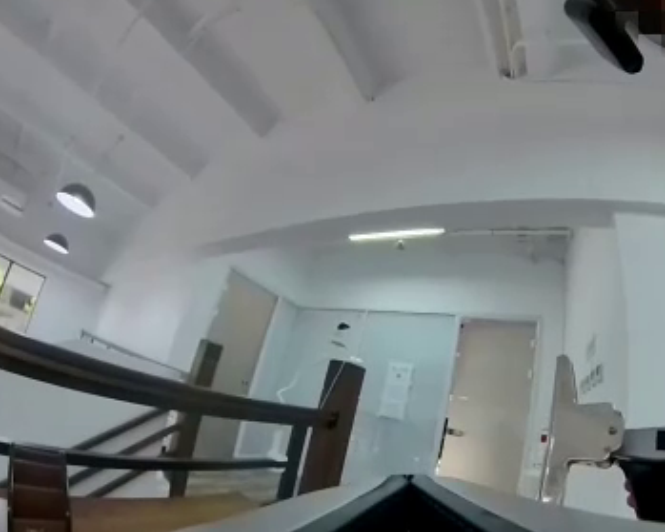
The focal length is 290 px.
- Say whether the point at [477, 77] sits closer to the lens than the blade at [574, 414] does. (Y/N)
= N.
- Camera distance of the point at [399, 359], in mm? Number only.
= 3246
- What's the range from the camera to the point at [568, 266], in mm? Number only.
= 2436
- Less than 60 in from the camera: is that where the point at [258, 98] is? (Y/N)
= N.
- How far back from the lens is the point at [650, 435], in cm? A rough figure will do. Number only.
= 12
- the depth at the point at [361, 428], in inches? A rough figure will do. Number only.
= 122
